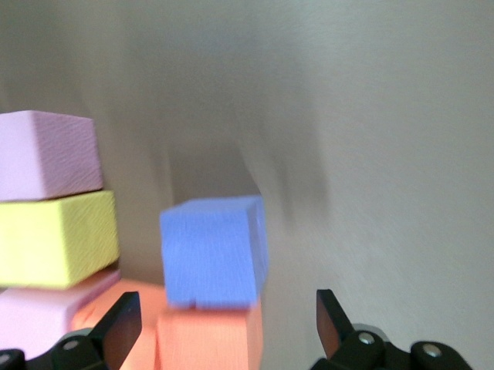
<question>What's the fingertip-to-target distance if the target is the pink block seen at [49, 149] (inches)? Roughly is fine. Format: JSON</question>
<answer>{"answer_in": 6}</answer>
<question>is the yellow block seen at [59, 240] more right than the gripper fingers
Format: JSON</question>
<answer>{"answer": false}</answer>
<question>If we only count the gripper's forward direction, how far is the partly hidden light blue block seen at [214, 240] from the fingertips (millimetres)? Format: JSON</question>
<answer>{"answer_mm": 12}</answer>
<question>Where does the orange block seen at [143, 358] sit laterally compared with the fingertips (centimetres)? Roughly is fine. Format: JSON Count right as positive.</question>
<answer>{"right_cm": -6}</answer>
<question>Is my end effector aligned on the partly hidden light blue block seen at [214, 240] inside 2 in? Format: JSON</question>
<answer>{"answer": true}</answer>
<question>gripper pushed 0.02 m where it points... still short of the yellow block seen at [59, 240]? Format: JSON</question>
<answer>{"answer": true}</answer>
